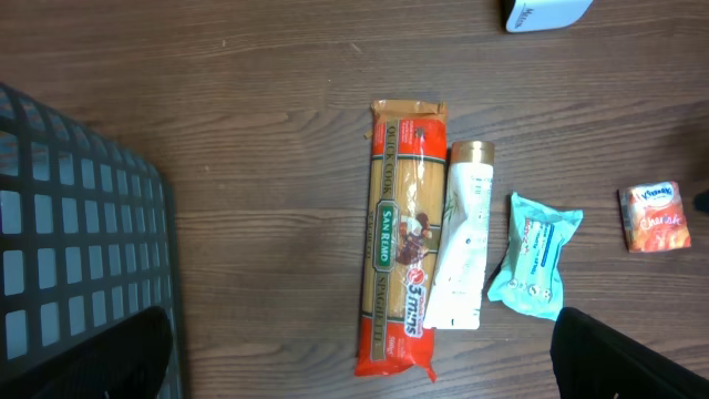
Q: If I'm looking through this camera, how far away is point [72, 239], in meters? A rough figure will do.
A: 0.27 meters
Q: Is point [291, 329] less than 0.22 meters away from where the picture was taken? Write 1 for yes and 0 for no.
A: 0
